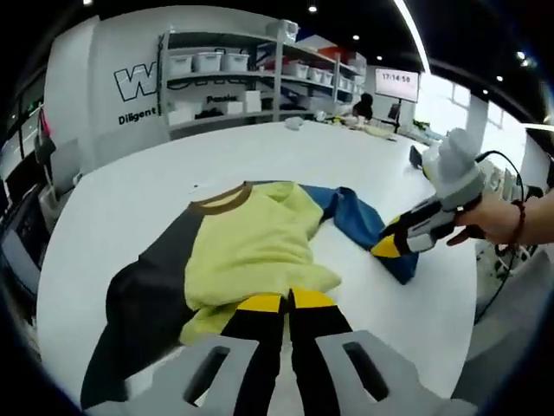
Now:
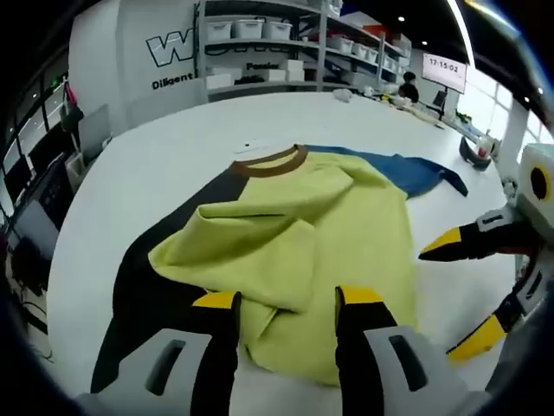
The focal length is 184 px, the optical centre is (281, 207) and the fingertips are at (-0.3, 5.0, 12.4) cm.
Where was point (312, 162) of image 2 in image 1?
[256, 196]
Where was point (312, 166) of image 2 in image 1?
[257, 200]
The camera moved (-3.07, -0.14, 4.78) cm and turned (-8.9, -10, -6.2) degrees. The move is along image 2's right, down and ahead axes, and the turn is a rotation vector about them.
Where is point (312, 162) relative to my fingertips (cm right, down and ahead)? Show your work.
Same point in image 1: (256, 196)
Lens distortion: small
Without the rotation = (256, 196) rotated by (8.9, 10, 6.2) degrees = (291, 166)
Parallax in x = 291 - 312 = -21 px
Pixels from centre = 291 - 281 = 10 px
Depth = (focal length * move right - pixels from centre * move ahead) / parallax = (184 * (-3.07) - 10 * 4.78) / (-21) = (-564.88 - 47.8) / (-21) = -612.68 / (-21) = 29.2 cm
Right of the camera ~ 5.0 cm
Down from the camera ~ -7.4 cm
From the fingertips = (right, down, depth) - fingertips = (5.0, -7.4, 29.2) - (-0.3, 5.0, 12.4) = (5.3, -12.4, 16.8) cm
Between the fingers? no
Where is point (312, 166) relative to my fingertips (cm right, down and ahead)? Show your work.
Same point in image 1: (257, 200)
Lens distortion: too large to triangulate
Depth by eye ~ 27.6 cm
Right of the camera ~ 4.9 cm
Down from the camera ~ -6.3 cm
From the fingertips = (right, down, depth) - fingertips = (4.9, -6.3, 27.6) - (-0.3, 5.0, 12.4) = (5.2, -11.3, 15.2) cm
Between the fingers? no
